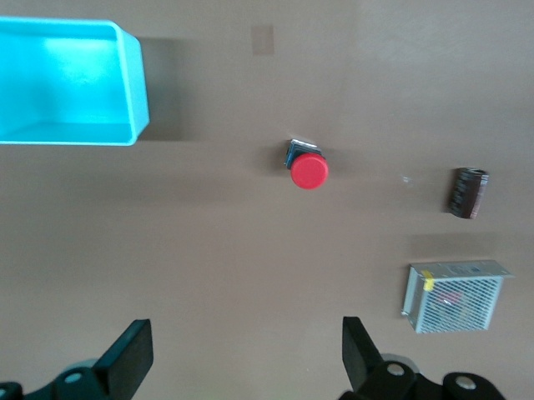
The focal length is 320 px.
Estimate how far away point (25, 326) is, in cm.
48.3
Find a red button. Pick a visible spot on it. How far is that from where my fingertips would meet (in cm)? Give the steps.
Where the fingertips would meet: at (249, 325), depth ≈ 16.4 cm
Red button: at (310, 167), depth ≈ 33.0 cm
Forward = object depth − fingertip depth = 33.0 − 16.4 = 16.6 cm
Right of the fingertips ≈ 5.2 cm
Down from the fingertips ≈ -10.0 cm
Distance = √(forward² + right² + down²) = √(16.6² + 5.2² + (-10.0)²) = 20.1 cm
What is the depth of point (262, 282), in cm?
46.9
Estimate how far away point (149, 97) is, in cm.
36.3
